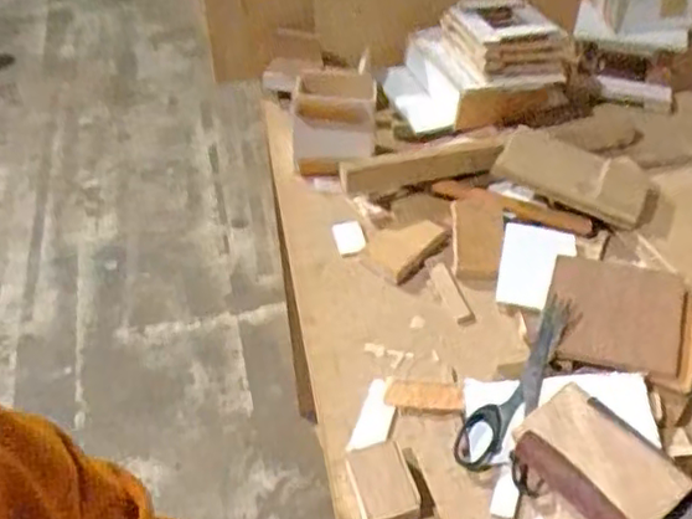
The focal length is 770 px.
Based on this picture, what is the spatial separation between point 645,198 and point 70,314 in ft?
4.13

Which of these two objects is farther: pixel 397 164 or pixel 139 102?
pixel 139 102

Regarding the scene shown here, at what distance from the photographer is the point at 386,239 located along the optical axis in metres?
0.69

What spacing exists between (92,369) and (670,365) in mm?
1289

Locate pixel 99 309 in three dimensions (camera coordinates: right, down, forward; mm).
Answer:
(-545, 111, 1711)

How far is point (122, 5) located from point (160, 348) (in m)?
1.09

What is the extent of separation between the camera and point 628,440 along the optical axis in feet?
1.70

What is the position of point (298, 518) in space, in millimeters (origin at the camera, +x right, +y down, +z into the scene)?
(-81, 441, 1320)

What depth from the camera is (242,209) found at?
5.691 ft

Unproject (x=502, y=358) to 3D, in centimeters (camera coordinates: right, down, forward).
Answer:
(12.1, 7.6, 59.6)

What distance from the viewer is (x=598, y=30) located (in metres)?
0.76

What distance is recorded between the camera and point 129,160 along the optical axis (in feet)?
6.28

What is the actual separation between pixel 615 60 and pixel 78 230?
1376 mm

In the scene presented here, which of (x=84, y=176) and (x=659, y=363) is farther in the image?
(x=84, y=176)

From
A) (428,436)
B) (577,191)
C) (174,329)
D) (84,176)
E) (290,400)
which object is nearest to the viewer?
(428,436)

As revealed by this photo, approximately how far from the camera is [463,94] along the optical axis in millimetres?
730

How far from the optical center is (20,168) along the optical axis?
197.2 centimetres

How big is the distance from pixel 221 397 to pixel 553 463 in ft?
3.52

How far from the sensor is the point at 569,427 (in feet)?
1.70

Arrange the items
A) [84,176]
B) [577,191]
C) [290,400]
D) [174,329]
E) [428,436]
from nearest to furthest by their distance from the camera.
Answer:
[428,436] < [577,191] < [290,400] < [174,329] < [84,176]

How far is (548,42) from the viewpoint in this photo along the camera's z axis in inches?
28.45

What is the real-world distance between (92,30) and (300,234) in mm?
1742

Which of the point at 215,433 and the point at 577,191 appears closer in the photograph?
the point at 577,191
